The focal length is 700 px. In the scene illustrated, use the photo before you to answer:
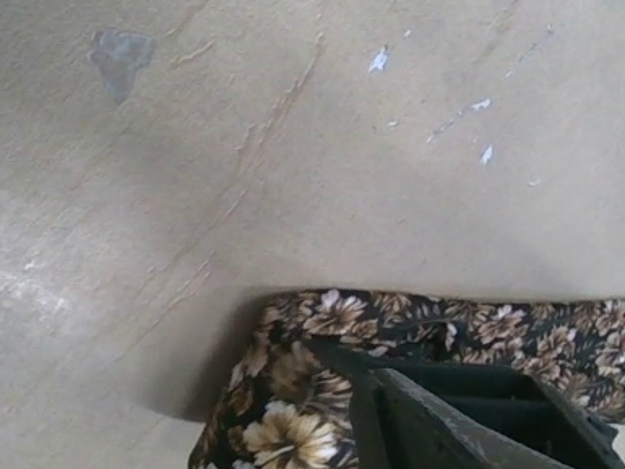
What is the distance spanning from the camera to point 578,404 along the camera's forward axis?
0.38 m

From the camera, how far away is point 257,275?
0.733 feet

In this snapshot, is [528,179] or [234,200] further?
[528,179]

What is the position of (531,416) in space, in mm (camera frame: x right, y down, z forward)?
(65, 55, 219)

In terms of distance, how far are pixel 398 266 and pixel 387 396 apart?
12.4cm

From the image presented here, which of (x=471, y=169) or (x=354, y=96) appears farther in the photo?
(x=471, y=169)

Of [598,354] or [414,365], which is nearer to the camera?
[414,365]

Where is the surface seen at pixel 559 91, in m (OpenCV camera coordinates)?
(0.092, -0.054, 0.281)

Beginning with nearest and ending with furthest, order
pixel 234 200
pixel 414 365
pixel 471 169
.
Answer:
pixel 234 200
pixel 414 365
pixel 471 169

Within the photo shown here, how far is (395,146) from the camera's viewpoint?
0.782 feet

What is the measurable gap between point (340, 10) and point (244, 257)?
0.08 meters

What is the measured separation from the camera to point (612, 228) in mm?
349

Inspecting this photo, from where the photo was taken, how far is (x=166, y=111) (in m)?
0.18

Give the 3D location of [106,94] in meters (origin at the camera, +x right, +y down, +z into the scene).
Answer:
(-0.051, -0.035, 0.169)

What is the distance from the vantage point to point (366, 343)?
0.826ft

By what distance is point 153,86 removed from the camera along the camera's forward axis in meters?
0.18

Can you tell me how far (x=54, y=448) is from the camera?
0.659 ft

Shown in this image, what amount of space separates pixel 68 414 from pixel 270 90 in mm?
112

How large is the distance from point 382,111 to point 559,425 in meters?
0.11

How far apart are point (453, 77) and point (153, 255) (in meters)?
0.12

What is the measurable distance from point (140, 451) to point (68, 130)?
113mm

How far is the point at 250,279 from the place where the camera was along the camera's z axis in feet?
0.73

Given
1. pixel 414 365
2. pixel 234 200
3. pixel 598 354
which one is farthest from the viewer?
pixel 598 354
